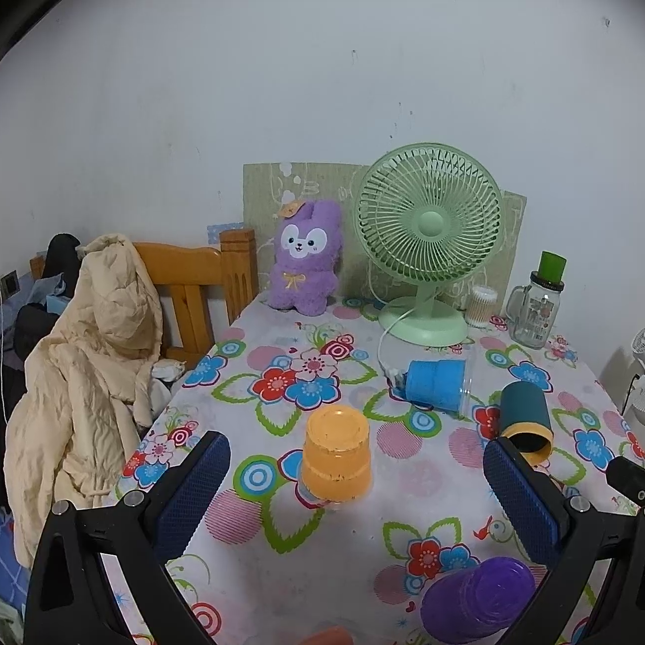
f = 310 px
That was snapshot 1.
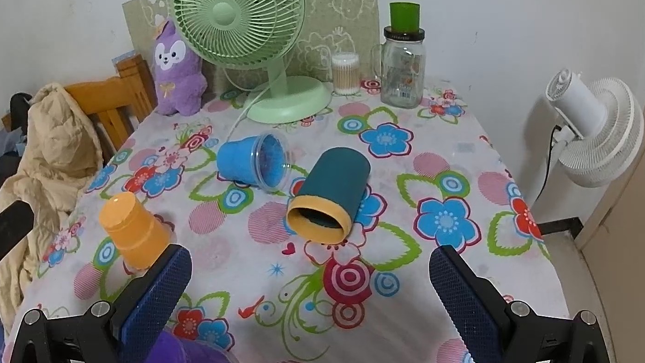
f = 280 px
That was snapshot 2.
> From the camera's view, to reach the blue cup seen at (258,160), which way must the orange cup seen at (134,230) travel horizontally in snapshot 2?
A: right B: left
A
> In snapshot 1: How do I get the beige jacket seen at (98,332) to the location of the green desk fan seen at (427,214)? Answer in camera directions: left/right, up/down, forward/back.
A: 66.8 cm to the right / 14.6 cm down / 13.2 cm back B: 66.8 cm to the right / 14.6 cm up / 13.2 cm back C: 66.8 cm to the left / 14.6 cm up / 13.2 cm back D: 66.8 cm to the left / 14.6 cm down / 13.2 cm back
B
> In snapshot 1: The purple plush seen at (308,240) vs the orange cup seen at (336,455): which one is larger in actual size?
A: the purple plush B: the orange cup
A
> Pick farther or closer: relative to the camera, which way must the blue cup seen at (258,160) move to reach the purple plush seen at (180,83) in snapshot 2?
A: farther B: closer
A
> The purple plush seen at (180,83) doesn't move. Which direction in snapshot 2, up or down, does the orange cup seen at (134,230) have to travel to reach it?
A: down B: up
B
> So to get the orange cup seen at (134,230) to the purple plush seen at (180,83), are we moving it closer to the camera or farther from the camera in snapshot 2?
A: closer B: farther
B
